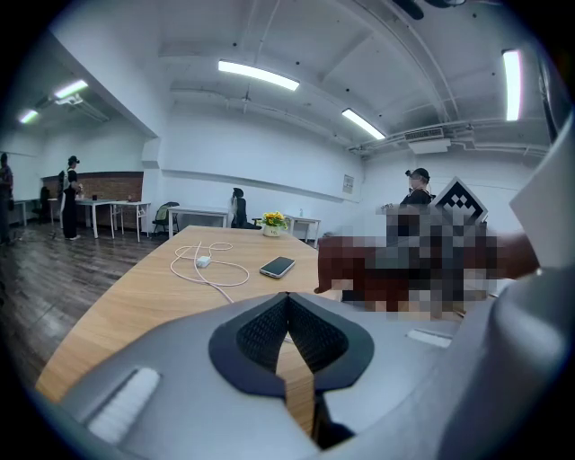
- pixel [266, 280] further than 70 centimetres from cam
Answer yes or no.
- No.
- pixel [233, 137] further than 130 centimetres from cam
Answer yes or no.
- Yes.
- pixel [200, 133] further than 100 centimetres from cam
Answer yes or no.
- Yes.
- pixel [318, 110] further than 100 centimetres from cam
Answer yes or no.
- Yes.
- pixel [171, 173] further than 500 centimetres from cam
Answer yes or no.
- No.
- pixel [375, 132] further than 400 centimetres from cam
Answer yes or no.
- No.
